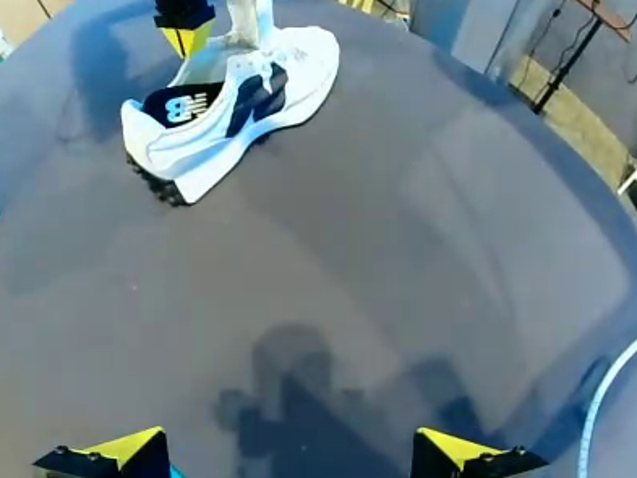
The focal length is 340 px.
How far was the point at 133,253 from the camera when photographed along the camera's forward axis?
32.2 cm

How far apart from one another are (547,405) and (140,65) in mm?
711

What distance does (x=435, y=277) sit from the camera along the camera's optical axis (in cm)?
31.7

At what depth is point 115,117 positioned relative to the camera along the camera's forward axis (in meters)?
0.40

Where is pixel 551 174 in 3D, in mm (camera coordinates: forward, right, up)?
(379, 311, 102)

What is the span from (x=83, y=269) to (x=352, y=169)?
1.031ft

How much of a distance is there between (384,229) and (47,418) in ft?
1.37

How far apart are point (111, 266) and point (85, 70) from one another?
16.79 inches

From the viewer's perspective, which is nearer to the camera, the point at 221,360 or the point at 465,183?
the point at 221,360

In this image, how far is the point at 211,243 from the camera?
326 mm

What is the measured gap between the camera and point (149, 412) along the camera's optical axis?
26.0 centimetres

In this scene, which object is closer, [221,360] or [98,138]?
[221,360]

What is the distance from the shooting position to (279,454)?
0.25 m

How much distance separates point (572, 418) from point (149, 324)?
46.1 centimetres

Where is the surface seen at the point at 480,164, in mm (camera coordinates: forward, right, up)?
(374, 193, 96)

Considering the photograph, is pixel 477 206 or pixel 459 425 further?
pixel 477 206

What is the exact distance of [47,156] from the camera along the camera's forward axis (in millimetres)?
384

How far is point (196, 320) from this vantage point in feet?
0.97

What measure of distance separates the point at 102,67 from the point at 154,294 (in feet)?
1.48

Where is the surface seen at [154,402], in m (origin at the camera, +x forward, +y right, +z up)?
(0.264, -0.152, -0.147)

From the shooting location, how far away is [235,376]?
27.7 cm
